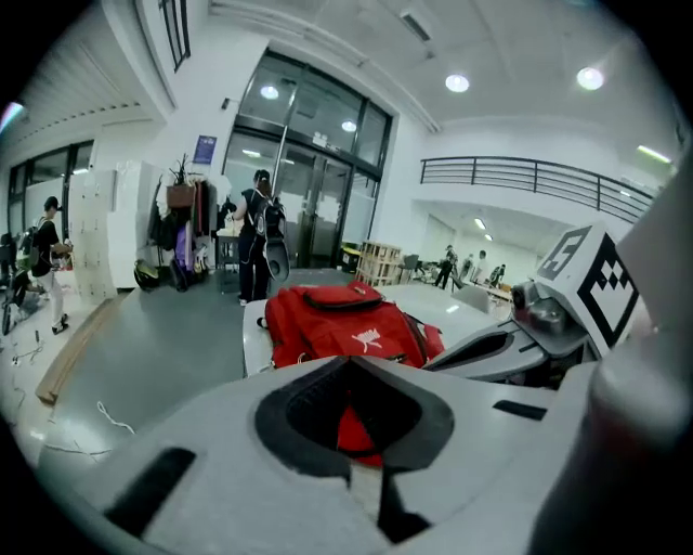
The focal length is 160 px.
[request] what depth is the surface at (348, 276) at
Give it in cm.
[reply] 348.8 cm
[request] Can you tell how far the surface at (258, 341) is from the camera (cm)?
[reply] 34.0 cm
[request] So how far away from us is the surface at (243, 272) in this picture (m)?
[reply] 1.622 m
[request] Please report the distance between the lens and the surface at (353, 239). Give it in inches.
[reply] 158.2 in
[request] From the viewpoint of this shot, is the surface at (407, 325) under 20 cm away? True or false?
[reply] false
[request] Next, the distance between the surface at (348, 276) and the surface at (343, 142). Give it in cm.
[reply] 295.0 cm
